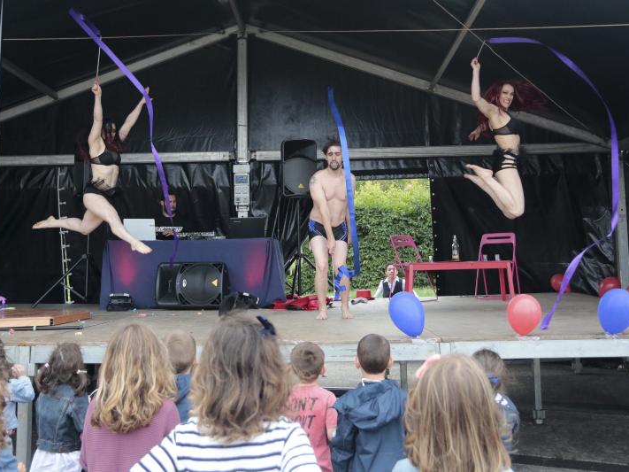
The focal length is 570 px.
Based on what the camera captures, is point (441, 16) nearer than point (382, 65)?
Yes

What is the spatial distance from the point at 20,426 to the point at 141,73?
6028mm

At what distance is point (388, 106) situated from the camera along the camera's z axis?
7.80 meters

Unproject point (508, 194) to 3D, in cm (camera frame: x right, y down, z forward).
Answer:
(166, -36, 490)

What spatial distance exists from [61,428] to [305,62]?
6.59 m

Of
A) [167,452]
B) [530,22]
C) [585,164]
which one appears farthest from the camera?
[585,164]

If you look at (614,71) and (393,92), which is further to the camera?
(393,92)

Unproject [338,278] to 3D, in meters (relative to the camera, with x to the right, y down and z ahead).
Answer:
(0.20, 0.35, 4.72)

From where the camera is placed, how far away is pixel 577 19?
16.1ft

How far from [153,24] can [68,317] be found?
434cm

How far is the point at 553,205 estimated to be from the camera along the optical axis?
740cm

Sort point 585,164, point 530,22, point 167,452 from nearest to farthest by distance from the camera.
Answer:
point 167,452
point 530,22
point 585,164

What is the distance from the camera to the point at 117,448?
1.70 meters

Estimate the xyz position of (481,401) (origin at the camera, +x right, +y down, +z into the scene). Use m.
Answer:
(0.36, 0.36, 1.24)

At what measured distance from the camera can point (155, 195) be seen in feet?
25.8

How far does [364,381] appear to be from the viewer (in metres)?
2.26

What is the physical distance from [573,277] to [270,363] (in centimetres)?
692

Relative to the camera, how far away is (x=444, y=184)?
752 centimetres

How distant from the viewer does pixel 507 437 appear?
1.49 metres

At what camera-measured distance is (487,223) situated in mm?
7428

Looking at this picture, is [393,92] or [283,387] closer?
[283,387]

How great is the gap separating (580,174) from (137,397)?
7.06 meters

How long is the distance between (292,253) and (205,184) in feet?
5.00
